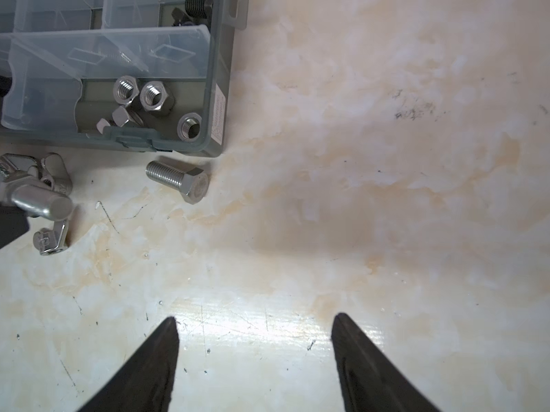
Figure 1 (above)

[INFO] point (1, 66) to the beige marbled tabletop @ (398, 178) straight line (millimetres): 354
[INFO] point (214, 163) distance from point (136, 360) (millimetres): 145
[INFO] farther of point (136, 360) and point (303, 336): point (303, 336)
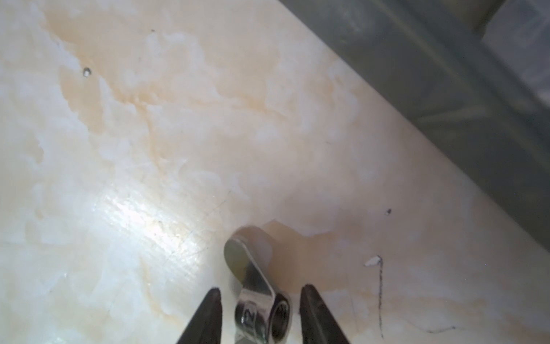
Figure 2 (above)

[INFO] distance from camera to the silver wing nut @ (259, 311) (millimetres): 87
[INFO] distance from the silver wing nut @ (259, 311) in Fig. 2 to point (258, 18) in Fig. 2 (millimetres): 104
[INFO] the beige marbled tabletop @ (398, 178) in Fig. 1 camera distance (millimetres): 177
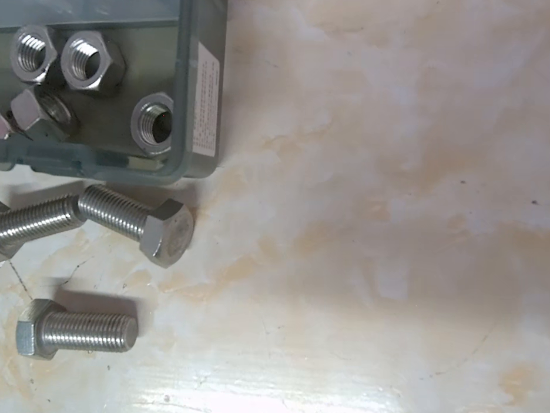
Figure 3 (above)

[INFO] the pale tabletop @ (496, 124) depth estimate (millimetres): 153
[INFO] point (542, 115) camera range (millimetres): 150
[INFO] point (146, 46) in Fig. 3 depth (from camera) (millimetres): 179
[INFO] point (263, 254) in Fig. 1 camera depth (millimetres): 185
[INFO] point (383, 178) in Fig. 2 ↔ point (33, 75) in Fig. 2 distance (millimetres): 152
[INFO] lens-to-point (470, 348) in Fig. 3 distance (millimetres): 154
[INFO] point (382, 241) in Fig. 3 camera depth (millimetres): 161
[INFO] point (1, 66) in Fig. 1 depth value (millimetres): 188
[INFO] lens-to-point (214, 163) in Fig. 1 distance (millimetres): 191
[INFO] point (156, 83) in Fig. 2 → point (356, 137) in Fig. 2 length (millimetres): 86
